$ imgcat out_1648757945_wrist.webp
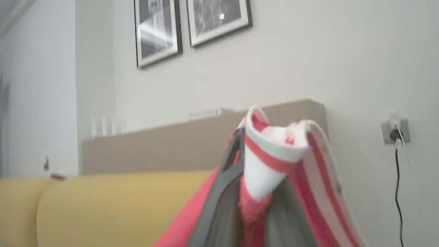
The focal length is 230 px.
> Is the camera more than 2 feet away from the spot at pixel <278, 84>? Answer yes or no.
yes
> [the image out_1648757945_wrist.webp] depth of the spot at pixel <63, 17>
6.1 feet
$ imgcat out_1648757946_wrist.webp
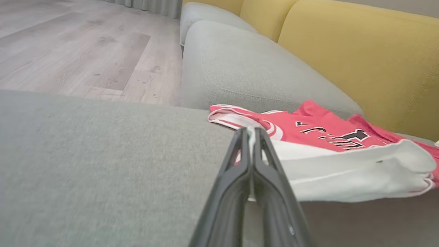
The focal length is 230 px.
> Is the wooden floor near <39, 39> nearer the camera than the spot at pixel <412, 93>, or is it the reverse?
the spot at pixel <412, 93>
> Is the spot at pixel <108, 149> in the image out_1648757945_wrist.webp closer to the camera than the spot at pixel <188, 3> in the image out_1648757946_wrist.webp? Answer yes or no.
yes
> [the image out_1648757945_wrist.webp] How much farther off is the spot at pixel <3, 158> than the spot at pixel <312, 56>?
4.8 feet
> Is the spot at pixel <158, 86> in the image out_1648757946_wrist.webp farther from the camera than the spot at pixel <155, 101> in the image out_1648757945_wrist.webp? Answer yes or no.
no
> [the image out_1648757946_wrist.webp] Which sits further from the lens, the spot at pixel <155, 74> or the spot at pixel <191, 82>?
the spot at pixel <155, 74>
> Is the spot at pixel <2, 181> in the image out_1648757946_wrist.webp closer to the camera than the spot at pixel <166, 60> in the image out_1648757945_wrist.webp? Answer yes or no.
yes
